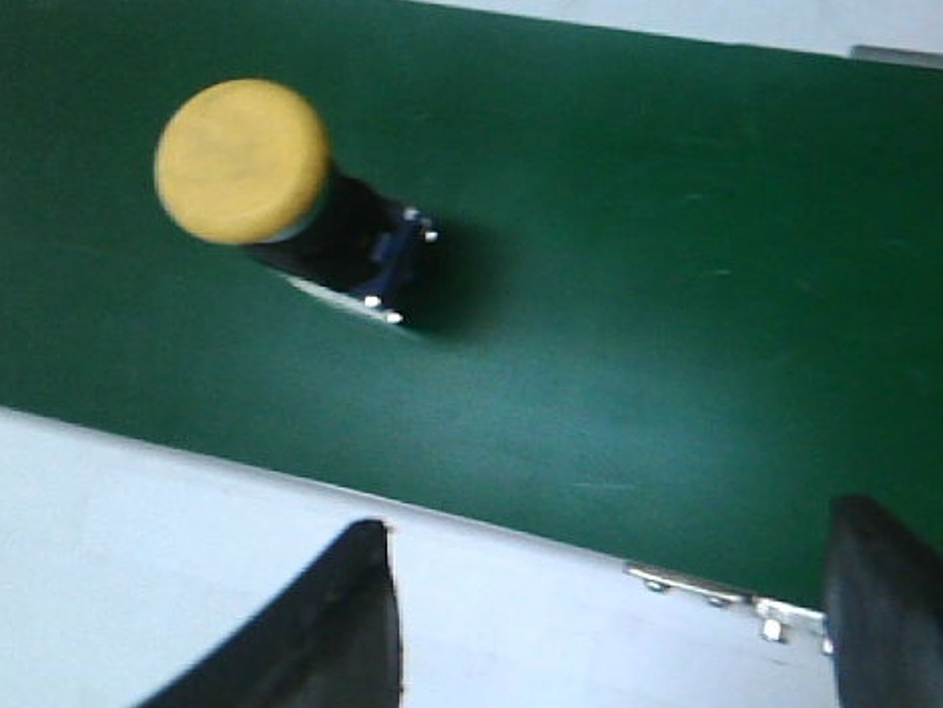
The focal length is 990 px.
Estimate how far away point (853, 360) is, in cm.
25.9
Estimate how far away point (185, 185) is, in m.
0.200
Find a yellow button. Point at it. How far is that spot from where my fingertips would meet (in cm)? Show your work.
Where the fingertips would meet: pixel (624, 586), depth ≈ 11.7 cm
Yellow button: pixel (241, 153), depth ≈ 20.1 cm
Ahead = object depth - fingertip depth = 20.1 - 11.7 = 8.4 cm
Right of the fingertips ≈ -7.5 cm
Down from the fingertips ≈ -6.5 cm
Distance = √(ahead² + right² + down²) = √(8.4² + (-7.5)² + (-6.5)²) = 13.0 cm
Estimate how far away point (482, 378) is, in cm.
27.1
